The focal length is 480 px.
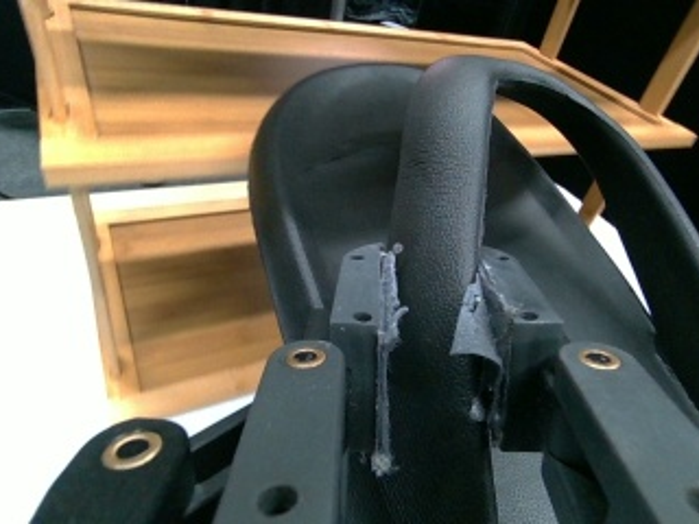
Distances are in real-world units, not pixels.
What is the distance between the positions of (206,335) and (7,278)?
16.2 cm

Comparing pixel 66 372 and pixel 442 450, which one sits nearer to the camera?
pixel 442 450

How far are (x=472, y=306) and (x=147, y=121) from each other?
0.656 feet

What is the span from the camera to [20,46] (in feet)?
4.800

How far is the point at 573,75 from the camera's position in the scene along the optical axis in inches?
18.10

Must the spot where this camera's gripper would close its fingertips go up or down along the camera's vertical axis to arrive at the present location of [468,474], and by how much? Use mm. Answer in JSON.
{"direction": "down", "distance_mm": 30}

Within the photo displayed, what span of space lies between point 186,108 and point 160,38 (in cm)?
10.4

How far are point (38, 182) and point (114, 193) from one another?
3.997 ft

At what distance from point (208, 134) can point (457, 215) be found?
0.561ft

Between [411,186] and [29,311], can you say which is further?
[29,311]

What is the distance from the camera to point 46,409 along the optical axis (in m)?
0.311

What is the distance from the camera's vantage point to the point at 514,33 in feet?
4.898

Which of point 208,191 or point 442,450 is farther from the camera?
point 208,191

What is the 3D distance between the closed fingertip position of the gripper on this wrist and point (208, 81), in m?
0.228

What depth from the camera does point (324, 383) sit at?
66 millimetres

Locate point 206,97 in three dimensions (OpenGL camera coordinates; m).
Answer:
(-0.078, 0.090, -0.266)

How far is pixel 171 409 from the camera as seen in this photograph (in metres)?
0.316

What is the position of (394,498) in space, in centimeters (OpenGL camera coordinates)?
(0.8, -4.1, -8.2)

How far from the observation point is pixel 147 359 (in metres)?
0.345

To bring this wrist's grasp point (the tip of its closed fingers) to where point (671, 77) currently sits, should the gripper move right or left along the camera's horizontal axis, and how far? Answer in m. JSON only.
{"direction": "right", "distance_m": 0.257}

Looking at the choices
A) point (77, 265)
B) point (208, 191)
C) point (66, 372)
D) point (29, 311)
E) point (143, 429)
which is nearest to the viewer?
point (143, 429)

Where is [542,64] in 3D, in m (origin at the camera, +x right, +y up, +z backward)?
(0.204, 0.208, -0.483)

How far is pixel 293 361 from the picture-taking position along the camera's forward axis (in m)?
0.072

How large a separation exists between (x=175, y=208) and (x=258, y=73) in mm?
212

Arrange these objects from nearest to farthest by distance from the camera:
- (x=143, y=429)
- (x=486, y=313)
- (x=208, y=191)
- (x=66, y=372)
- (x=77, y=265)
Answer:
(x=143, y=429) < (x=486, y=313) < (x=66, y=372) < (x=77, y=265) < (x=208, y=191)

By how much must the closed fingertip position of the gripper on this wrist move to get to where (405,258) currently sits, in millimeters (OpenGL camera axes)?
(-7, 8, 16)

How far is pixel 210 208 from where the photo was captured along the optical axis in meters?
0.486
